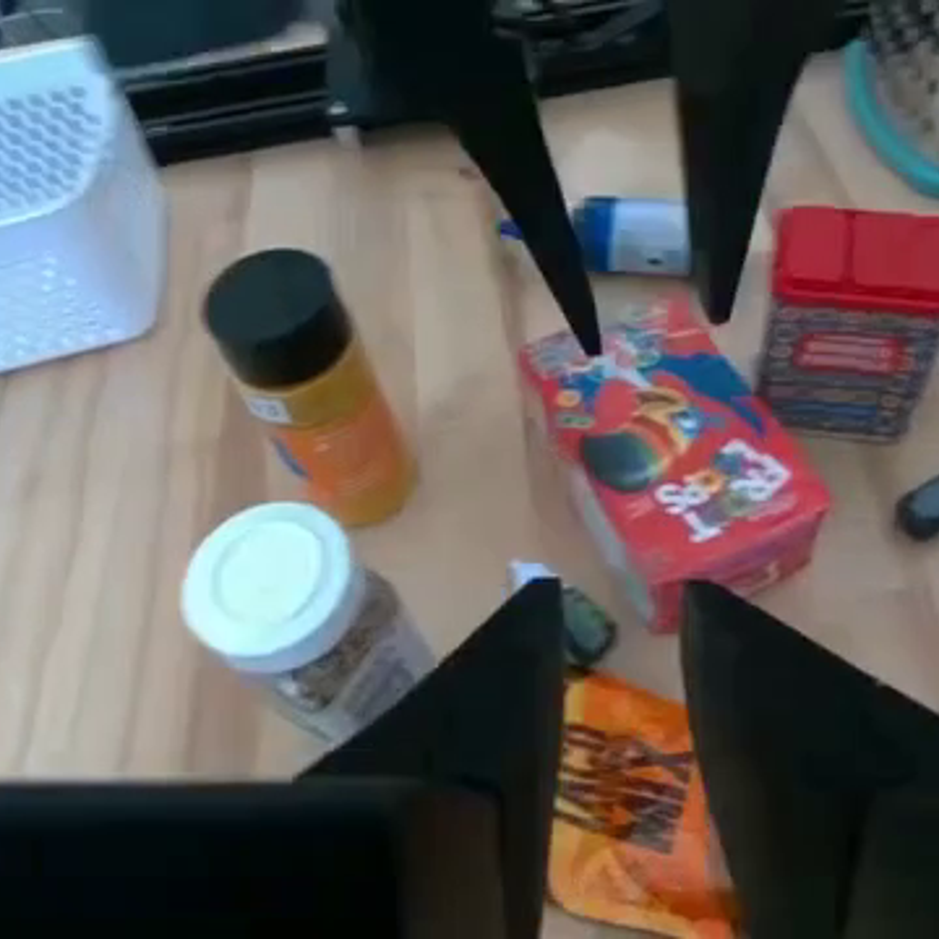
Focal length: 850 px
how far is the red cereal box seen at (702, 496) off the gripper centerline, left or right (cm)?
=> Right by 4.1 centimetres.
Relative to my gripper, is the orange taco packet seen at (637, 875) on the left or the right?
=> Right.
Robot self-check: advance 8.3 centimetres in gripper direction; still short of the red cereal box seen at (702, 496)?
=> Yes.
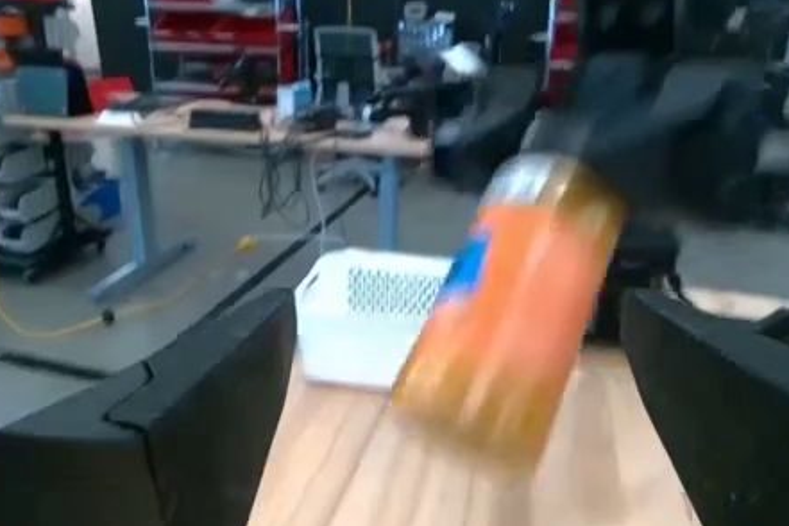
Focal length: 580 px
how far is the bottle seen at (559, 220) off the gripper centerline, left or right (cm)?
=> Right by 3.1 centimetres.
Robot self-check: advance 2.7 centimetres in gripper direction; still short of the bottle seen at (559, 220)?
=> Yes.
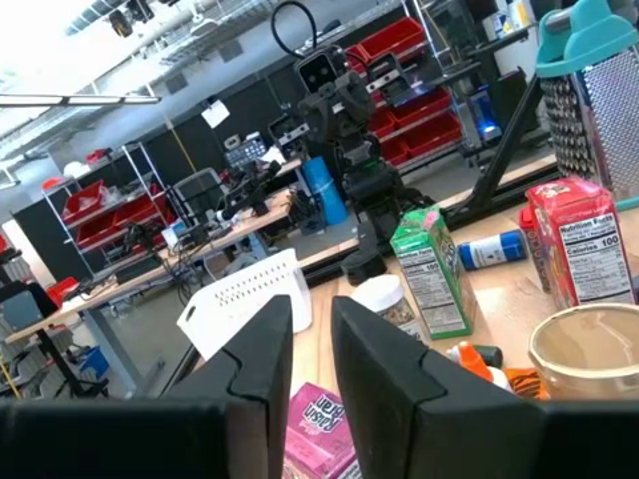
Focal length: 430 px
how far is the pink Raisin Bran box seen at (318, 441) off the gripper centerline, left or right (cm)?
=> Right by 1.4 centimetres.
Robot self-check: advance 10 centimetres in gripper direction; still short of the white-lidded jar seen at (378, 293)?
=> Yes.
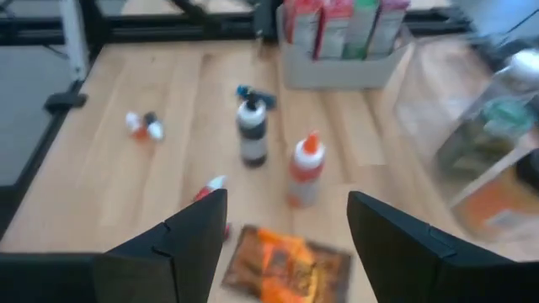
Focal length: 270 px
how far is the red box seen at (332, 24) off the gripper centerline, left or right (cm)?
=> Right by 8.2 centimetres.
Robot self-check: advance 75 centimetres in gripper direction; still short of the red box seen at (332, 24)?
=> No.
